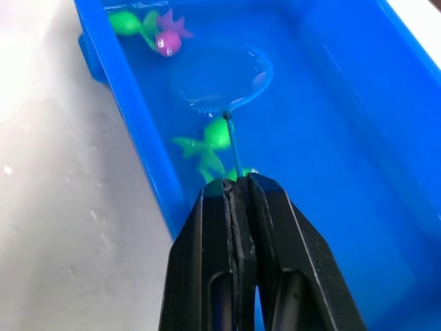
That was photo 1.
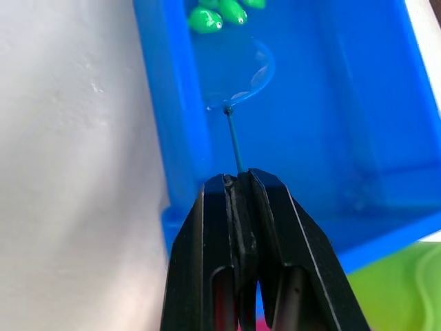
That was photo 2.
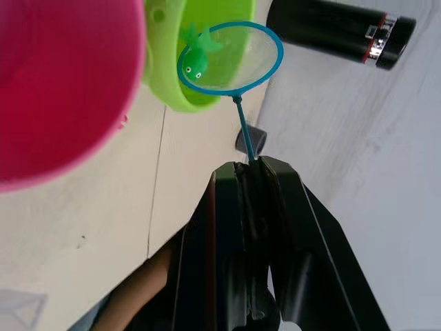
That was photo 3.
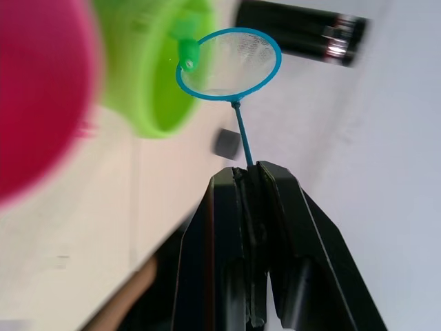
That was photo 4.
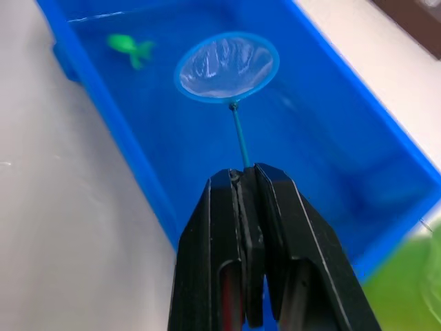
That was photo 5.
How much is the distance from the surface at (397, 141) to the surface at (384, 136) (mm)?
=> 11 mm
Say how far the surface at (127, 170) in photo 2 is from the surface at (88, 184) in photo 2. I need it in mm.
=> 24 mm
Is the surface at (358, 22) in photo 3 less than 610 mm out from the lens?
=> yep
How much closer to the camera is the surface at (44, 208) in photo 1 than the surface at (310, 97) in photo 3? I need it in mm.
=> 456 mm
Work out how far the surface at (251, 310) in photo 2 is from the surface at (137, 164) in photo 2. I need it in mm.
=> 132 mm
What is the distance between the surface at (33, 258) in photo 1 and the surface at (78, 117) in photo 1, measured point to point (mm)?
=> 92 mm
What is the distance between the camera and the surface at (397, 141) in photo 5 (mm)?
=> 225 mm
